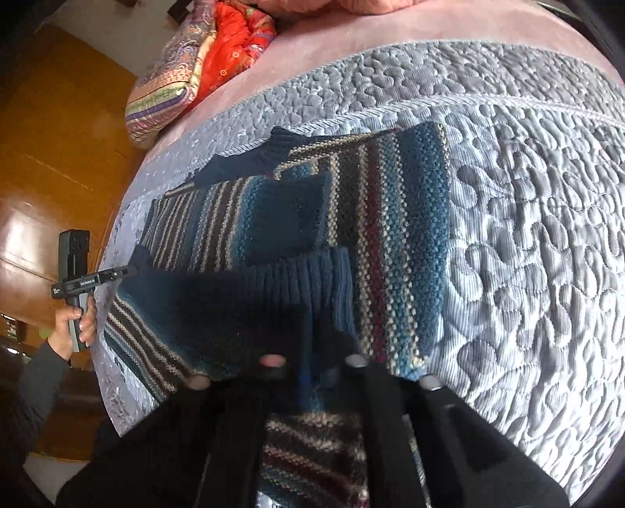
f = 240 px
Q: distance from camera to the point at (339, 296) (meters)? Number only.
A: 0.146
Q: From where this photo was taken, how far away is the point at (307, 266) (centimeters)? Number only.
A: 16.6
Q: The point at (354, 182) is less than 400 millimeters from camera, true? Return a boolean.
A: True
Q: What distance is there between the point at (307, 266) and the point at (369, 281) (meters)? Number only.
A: 0.048
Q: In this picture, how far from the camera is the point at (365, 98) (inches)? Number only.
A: 8.9
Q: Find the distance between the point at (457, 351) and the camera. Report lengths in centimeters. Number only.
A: 12.0
